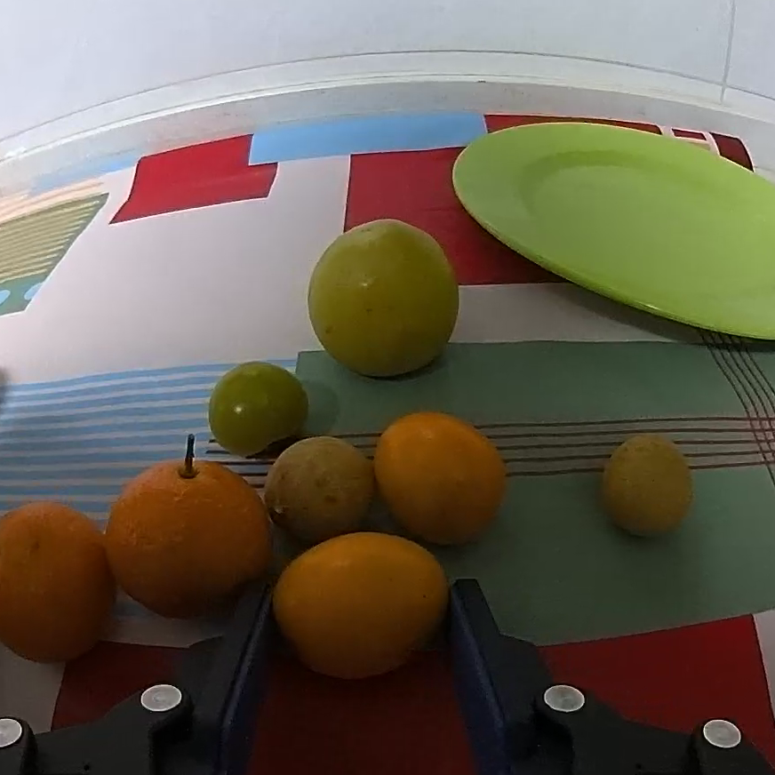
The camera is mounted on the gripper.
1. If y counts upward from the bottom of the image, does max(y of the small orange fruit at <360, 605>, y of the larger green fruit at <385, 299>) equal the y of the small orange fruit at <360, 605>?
no
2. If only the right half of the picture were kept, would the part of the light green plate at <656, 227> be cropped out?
no
